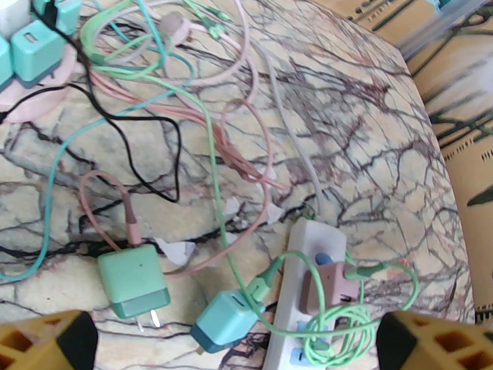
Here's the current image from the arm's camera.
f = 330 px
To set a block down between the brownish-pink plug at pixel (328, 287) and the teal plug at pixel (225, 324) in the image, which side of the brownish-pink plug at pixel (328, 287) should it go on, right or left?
Left
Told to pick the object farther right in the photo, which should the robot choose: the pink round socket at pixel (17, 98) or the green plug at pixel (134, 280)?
The green plug
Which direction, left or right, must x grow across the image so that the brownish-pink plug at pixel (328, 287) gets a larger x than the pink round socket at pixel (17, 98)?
Right
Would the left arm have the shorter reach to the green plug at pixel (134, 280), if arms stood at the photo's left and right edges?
Yes
